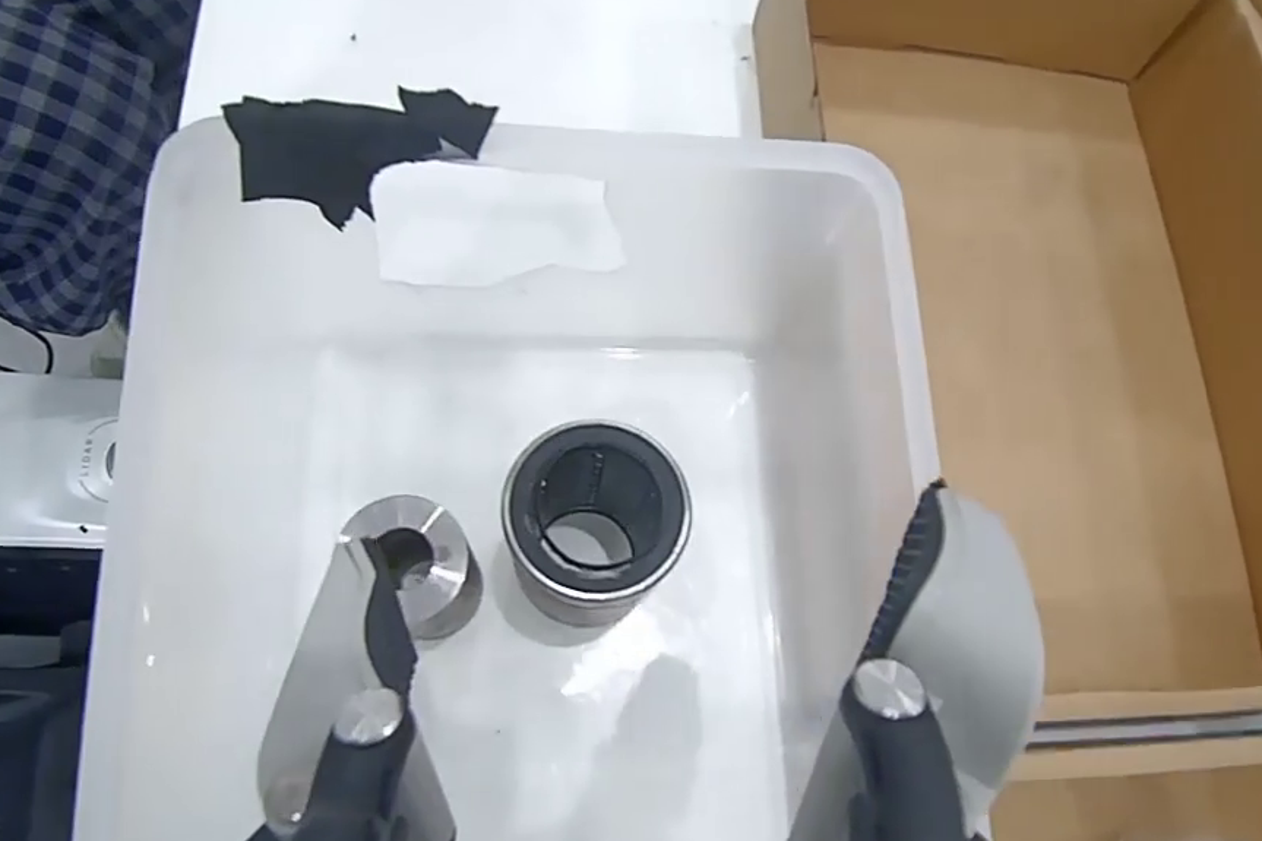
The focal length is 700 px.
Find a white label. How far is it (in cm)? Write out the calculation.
Location: (502, 225)
Edge pixels: (375, 224), (614, 224)
Apparent size = 614 - 375 = 239 px
True size ≈ 7.1 cm
Depth = focal length · true size / apparent size = 700 · 7.1 / 239 = 20.8 cm
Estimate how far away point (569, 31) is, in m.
0.318
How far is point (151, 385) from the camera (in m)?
0.156
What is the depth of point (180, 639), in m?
0.171
